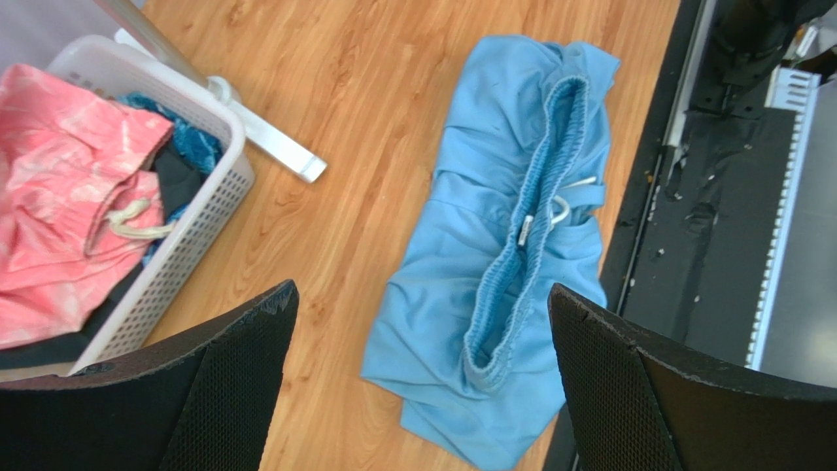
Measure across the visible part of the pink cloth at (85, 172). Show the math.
True size ≈ 24.8 cm
Edge pixels: (85, 90), (85, 319)
Apparent size = 319 - 90 = 229 px
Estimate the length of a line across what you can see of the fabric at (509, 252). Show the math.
True size ≈ 45.7 cm
Edge pixels: (442, 446), (583, 43)
Apparent size = sqrt((583 - 442)^2 + (446 - 43)^2) = 427 px
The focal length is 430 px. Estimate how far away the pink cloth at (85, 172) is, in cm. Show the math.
Depth = focal length * true size / apparent size = 430 * 24.8 / 229 = 46.6 cm
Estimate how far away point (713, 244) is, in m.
0.427
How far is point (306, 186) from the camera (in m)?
0.510
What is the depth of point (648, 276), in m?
0.432
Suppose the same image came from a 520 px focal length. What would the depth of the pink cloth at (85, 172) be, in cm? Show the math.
Depth = focal length * true size / apparent size = 520 * 24.8 / 229 = 56.3 cm
